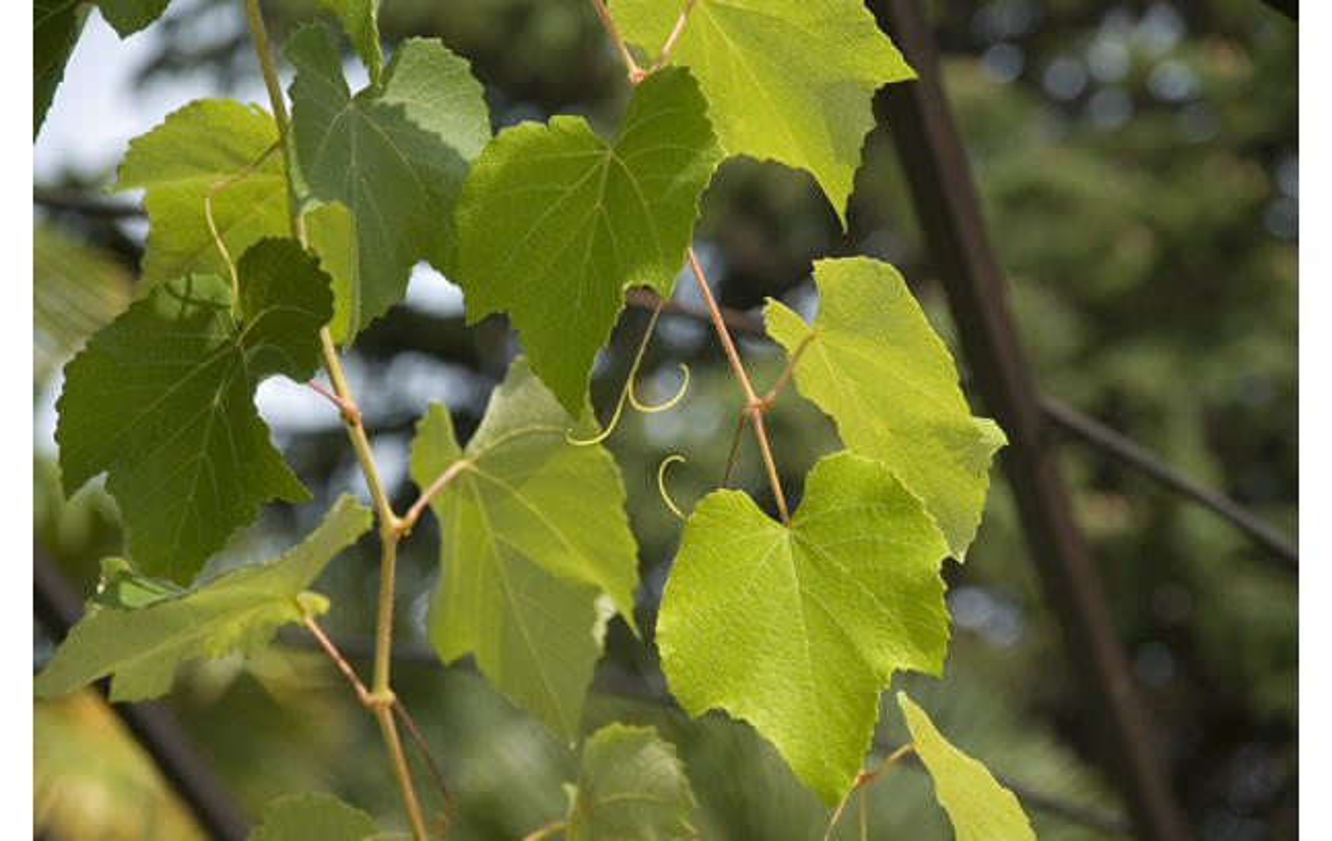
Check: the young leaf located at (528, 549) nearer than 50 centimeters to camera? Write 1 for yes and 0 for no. 0
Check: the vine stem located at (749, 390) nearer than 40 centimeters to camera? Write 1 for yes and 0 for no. 0
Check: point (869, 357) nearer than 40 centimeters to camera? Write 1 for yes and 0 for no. 0
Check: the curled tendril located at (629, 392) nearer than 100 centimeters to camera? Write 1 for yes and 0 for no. 1
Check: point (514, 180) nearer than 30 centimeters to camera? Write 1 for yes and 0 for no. 0
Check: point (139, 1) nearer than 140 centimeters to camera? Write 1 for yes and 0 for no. 1
